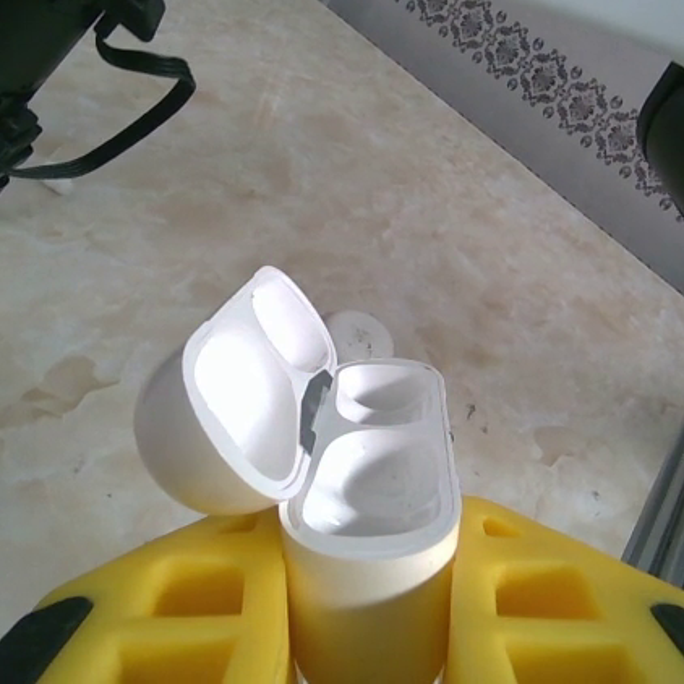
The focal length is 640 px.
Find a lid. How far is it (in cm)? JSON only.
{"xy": [219, 440], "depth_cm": 6.7}
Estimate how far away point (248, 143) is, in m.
0.54
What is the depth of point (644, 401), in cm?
52.5
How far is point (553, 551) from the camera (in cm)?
7.3
